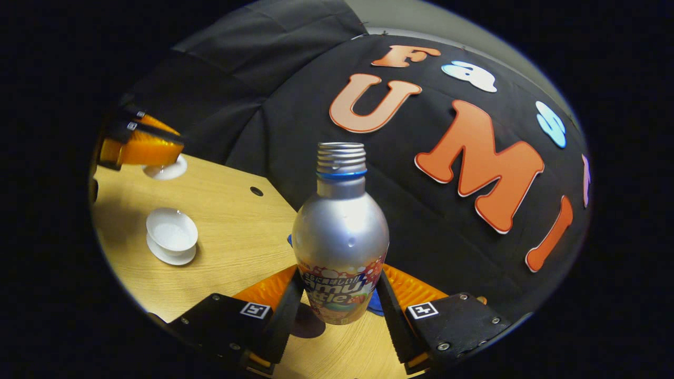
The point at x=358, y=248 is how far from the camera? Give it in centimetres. Roughly 8.0 centimetres.
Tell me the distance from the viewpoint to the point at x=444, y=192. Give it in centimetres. Around 31.2 centimetres.
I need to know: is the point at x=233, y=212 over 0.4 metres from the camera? Nope
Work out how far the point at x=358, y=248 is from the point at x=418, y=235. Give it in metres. Roughly 0.316 metres.
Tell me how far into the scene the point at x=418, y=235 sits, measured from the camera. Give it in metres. Looks like 0.335 metres.
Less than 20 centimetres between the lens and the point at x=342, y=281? Yep
